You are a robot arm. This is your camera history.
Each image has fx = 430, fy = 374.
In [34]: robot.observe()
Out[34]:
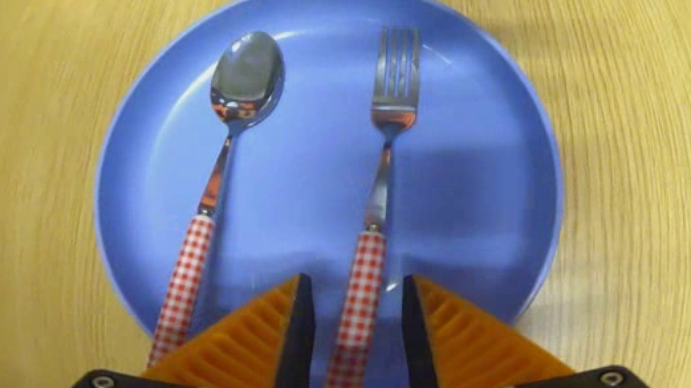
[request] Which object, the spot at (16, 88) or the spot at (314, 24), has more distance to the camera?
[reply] the spot at (16, 88)
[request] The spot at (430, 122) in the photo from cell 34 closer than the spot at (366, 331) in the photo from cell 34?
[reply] no
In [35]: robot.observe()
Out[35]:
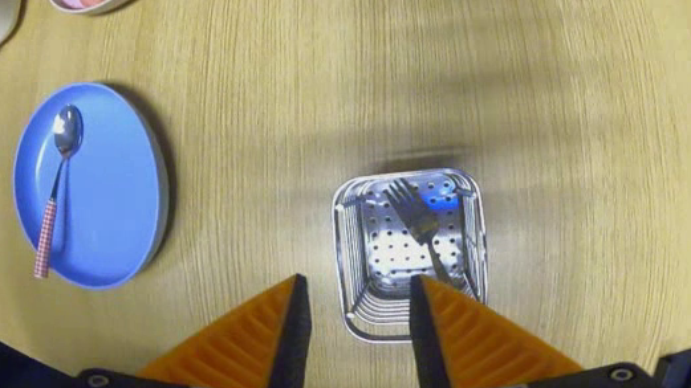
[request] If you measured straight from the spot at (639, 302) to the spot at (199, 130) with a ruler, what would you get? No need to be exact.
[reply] 368mm
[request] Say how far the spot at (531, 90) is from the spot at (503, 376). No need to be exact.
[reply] 238mm
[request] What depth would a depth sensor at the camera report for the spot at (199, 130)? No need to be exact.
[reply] 330mm
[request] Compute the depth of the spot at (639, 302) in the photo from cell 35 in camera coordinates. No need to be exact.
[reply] 255mm
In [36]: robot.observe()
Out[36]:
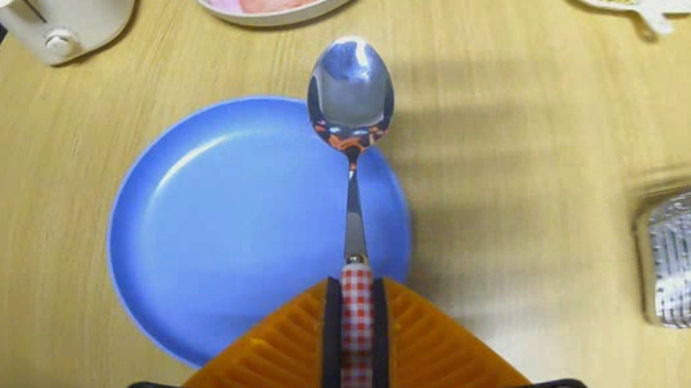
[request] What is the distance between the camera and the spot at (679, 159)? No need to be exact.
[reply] 236mm
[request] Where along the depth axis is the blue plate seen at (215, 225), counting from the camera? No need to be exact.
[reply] 280mm
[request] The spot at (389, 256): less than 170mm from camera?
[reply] no
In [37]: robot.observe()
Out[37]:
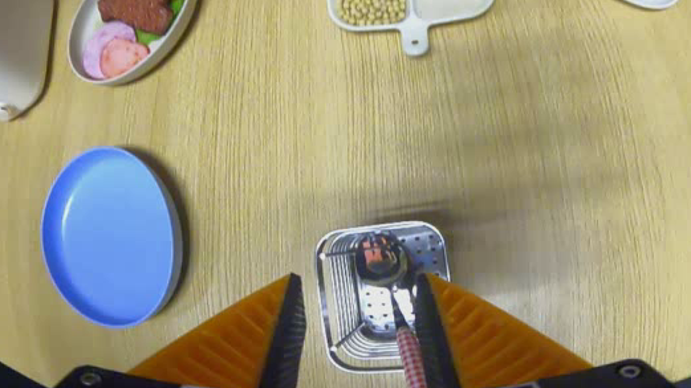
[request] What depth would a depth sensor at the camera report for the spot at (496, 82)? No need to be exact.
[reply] 308mm
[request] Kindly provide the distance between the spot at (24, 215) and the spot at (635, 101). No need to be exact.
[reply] 666mm
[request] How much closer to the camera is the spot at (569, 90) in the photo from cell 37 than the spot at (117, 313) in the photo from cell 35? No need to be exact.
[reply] 76mm
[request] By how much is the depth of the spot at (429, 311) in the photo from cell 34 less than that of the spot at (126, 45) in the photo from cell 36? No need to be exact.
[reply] 233mm
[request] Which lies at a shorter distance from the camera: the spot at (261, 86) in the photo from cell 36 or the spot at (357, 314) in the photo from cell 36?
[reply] the spot at (357, 314) in the photo from cell 36
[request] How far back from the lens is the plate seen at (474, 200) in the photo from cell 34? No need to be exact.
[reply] 170mm
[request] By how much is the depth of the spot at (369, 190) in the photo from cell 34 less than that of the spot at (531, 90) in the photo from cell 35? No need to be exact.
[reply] 86mm
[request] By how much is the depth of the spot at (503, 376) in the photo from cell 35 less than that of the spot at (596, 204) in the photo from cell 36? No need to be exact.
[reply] 155mm
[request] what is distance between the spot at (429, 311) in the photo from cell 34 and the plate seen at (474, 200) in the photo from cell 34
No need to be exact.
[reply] 64mm
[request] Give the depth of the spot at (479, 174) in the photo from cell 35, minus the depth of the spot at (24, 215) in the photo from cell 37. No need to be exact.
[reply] -169mm
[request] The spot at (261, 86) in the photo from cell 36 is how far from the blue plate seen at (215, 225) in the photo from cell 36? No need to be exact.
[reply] 126mm
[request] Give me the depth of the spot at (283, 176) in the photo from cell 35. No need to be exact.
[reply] 315mm
